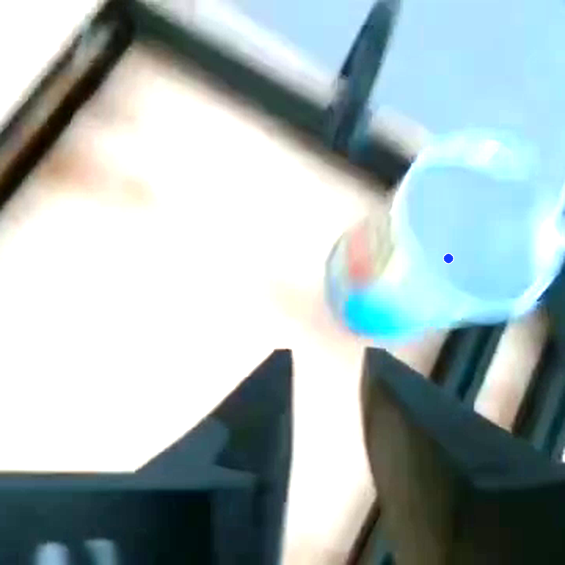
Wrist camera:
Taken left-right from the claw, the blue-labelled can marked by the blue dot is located 5.2 centimeters right.
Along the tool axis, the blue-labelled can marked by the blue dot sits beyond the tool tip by 8.5 centimeters.
